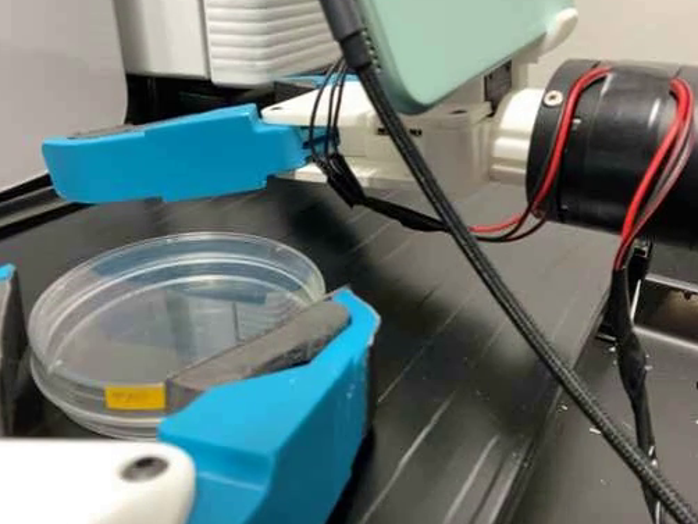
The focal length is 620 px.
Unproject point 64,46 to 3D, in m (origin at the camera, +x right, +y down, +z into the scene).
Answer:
(-0.153, -0.116, 0.335)

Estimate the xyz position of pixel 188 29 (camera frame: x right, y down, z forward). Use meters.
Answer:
(-0.096, -0.140, 0.373)

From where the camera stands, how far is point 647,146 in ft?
0.58

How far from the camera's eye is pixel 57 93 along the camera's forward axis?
0.34 metres

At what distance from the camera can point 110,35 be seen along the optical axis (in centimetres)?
36.3

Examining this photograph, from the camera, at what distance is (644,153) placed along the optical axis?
178mm

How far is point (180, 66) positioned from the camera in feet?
1.27

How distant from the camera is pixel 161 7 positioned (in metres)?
0.37

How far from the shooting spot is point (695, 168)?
0.17 m

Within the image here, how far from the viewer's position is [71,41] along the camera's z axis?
33.8 cm

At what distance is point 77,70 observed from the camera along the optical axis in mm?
345
